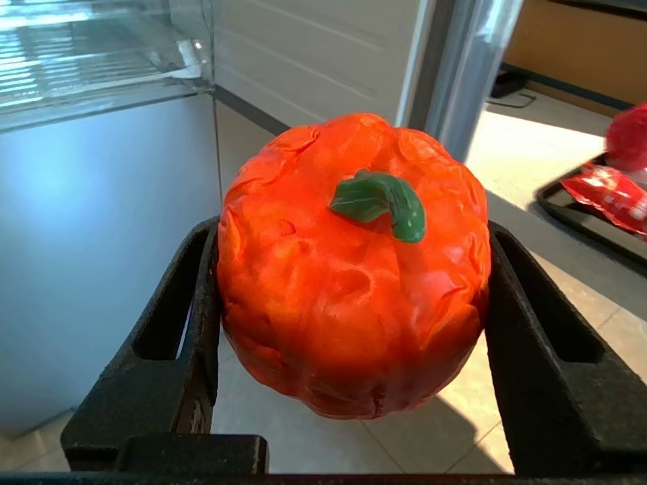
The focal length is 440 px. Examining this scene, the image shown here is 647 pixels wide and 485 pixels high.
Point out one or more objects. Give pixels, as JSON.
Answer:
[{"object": "pumpkin", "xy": [353, 263]}, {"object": "green stem", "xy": [382, 201]}]

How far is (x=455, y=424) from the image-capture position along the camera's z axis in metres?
1.17

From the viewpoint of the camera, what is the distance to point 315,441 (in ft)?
3.62

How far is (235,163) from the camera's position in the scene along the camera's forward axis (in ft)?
3.32

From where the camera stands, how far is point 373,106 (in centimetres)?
50.0

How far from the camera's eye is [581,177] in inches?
20.55

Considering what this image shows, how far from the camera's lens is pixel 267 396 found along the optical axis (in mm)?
1189

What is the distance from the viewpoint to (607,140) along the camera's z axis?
628mm

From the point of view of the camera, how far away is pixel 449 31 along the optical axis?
0.42 meters
